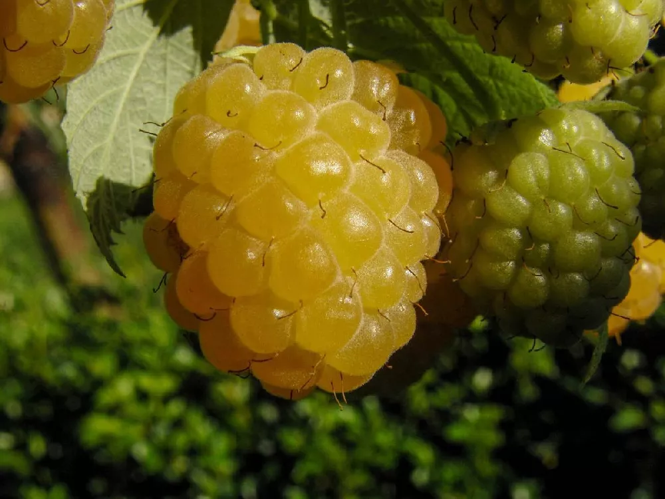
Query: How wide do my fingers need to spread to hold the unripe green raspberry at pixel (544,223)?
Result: The real width of the unripe green raspberry at pixel (544,223) is roughly 1.2 centimetres.
